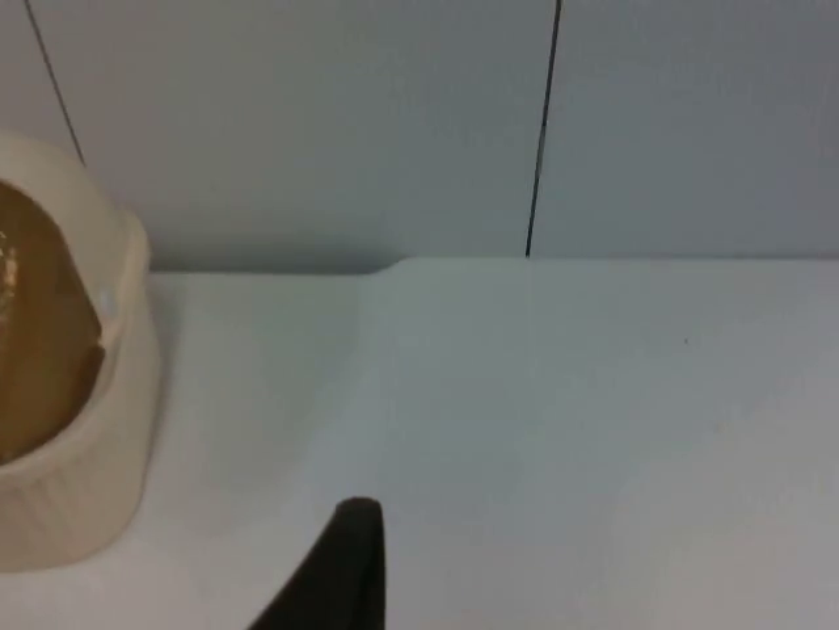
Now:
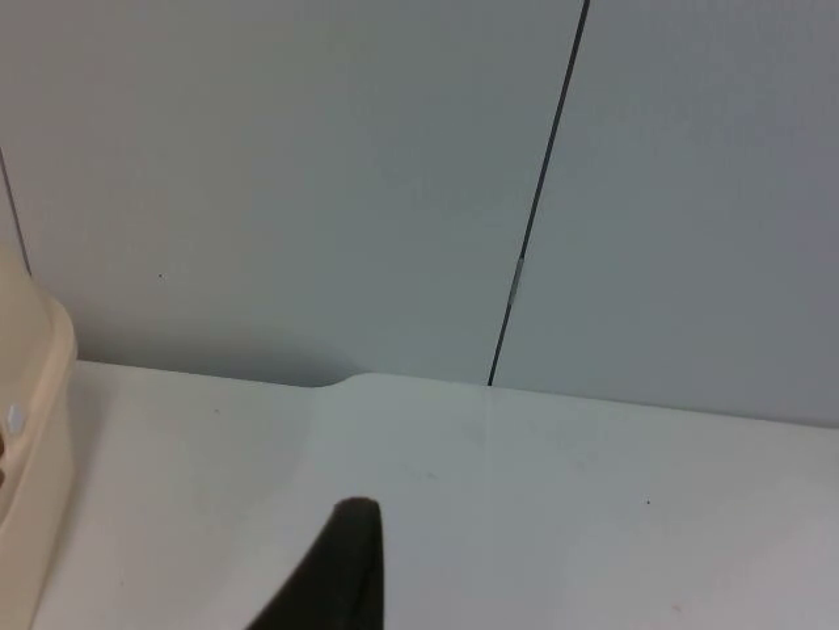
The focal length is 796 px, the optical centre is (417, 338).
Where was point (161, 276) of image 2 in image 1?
[212, 183]
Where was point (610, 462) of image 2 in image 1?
[649, 313]
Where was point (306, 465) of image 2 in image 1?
[364, 342]
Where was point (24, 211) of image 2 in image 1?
[82, 135]
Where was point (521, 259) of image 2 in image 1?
[545, 124]
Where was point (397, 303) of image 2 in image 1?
[432, 184]
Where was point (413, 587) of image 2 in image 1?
[472, 434]
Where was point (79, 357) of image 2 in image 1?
[152, 266]
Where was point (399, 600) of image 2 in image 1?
[460, 446]
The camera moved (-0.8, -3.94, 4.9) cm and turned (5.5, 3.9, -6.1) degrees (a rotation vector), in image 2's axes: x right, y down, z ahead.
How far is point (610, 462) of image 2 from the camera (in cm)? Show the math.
In image 1: (649, 313)
Lens distortion: small
Without the rotation = (649, 313) rotated by (-5.5, -3.9, 6.1) degrees = (589, 411)
Shift in y = 411 - 462 = -51 px
Pixels from centre = 411 - 338 = 73 px
Depth = (focal length * move down - pixels from centre * move ahead) / shift = (796 * (-3.94) - 73 * 4.9) / (-51) = (-3136.24 - 357.7) / (-51) = -3493.94 / (-51) = 68.5 cm
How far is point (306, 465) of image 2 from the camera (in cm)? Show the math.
In image 1: (364, 342)
Lens distortion: small
Without the rotation = (364, 342) rotated by (-5.5, -3.9, 6.1) degrees = (305, 410)
Shift in y = 410 - 465 = -55 px
Pixels from centre = 410 - 338 = 72 px
Depth = (focal length * move down - pixels from centre * move ahead) / shift = (796 * (-3.94) - 72 * 4.9) / (-55) = (-3136.24 - 352.8) / (-55) = -3489.04 / (-55) = 63.4 cm
